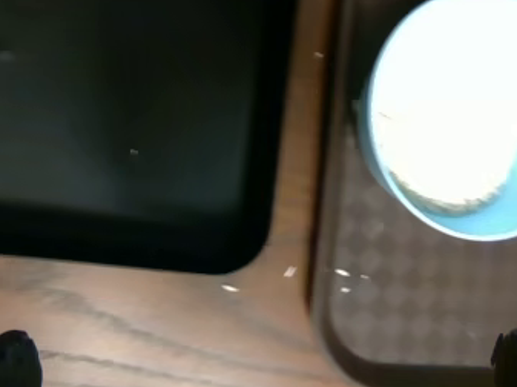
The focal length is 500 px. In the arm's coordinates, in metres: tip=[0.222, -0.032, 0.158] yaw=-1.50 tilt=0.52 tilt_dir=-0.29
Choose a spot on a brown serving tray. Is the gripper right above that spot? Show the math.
Brown serving tray: at (419, 292)
Where the gripper would land: (197, 254)
Offset right in the image ≈ 0.126 m
Offset up in the image ≈ -0.023 m
Image right, in the arm's axes = (cos(yaw), sin(yaw)) = (cos(-1.50), sin(-1.50)) = (0.071, -0.997)
Image up, in the arm's axes = (-sin(yaw), cos(yaw)) = (0.997, 0.071)
Move = offset right × image right + offset up × image up = 0.126 × (0.071, -0.997) + (-0.023) × (0.997, 0.071) = (-0.014, -0.127) m
Goal = tip + move = (0.222, -0.032) + (-0.014, -0.127) = (0.208, -0.159) m
Length of the move = √((-0.014)² + (-0.127)²) = 0.128 m
Lined up (within 0.02 m)? 0.128 ≥ 0.02, so no
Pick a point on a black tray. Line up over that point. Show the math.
Black tray: at (31, 48)
Where the gripper would land: (197, 254)
Offset right in the image ≈ -0.082 m
Offset up in the image ≈ 0.100 m
Image right, in the arm's axes = (cos(yaw), sin(yaw)) = (cos(-1.50), sin(-1.50)) = (0.071, -0.997)
Image up, in the arm's axes = (-sin(yaw), cos(yaw)) = (0.997, 0.071)
Move = offset right × image right + offset up × image up = -0.082 × (0.071, -0.997) + 0.100 × (0.997, 0.071) = (0.094, 0.089) m
Goal = tip + move = (0.222, -0.032) + (0.094, 0.089) = (0.316, 0.057) m
Length of the move = √(0.094² + 0.089²) = 0.129 m
Lined up to begin with (within 0.02 m)? 0.129 ≥ 0.02, so no
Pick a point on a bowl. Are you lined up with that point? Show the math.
Bowl: at (477, 54)
Where the gripper would land: (197, 254)
Offset right in the image ≈ 0.145 m
Offset up in the image ≈ 0.107 m
Image right, in the arm's axes = (cos(yaw), sin(yaw)) = (cos(-1.50), sin(-1.50)) = (0.071, -0.997)
Image up, in the arm's axes = (-sin(yaw), cos(yaw)) = (0.997, 0.071)
Move = offset right × image right + offset up × image up = 0.145 × (0.071, -0.997) + 0.107 × (0.997, 0.071) = (0.117, -0.137) m
Goal = tip + move = (0.222, -0.032) + (0.117, -0.137) = (0.339, -0.169) m
Length of the move = √(0.117² + (-0.137)²) = 0.180 m
Lined up (within 0.02 m)? 0.180 ≥ 0.02, so no
